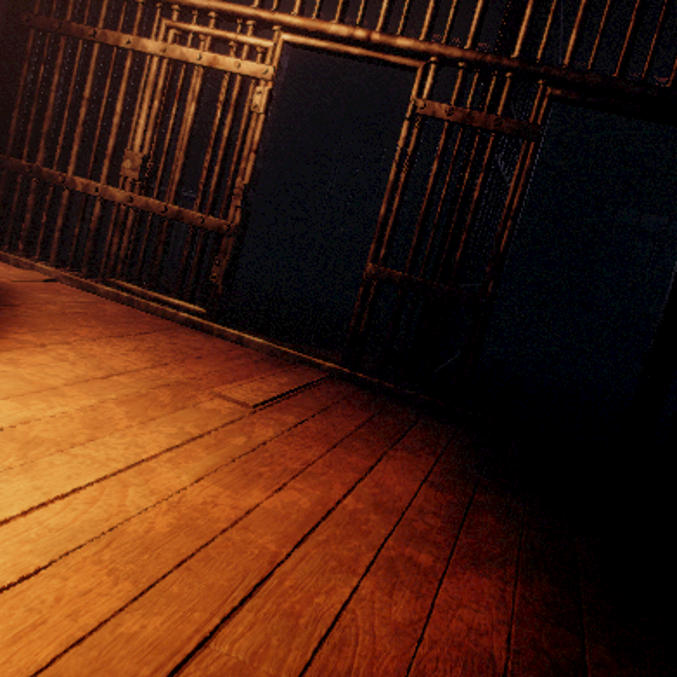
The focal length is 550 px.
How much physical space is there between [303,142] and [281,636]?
7.70 metres

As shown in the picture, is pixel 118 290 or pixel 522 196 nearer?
pixel 522 196

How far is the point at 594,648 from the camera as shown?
174 centimetres

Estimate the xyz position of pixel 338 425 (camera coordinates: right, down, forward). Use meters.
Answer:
(0.02, 0.47, 3.17)

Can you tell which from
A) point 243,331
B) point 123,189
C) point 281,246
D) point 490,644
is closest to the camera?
point 490,644

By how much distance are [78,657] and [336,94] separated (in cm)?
793

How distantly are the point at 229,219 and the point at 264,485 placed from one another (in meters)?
2.57

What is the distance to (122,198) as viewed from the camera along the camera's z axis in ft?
15.2

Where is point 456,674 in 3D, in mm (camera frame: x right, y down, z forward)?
(325, 891, 1510)

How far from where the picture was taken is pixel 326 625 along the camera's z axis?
1615 mm

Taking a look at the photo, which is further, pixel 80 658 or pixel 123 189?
pixel 123 189

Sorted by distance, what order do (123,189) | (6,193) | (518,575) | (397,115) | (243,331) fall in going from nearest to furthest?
(518,575) → (243,331) → (123,189) → (6,193) → (397,115)

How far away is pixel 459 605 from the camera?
71.0 inches

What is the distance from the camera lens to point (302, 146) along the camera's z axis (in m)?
8.29

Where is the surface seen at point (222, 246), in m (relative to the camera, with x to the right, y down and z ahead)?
(-0.86, -0.72, 4.38)

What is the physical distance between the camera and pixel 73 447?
90.1 inches

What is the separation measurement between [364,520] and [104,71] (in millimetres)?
5406

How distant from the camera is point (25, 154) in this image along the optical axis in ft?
16.5

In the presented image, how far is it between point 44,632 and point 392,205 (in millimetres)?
3142

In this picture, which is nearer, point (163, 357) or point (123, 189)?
point (163, 357)

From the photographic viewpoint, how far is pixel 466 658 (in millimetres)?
1574

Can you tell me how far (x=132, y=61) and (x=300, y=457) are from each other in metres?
3.66

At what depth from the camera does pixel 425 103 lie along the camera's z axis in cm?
366
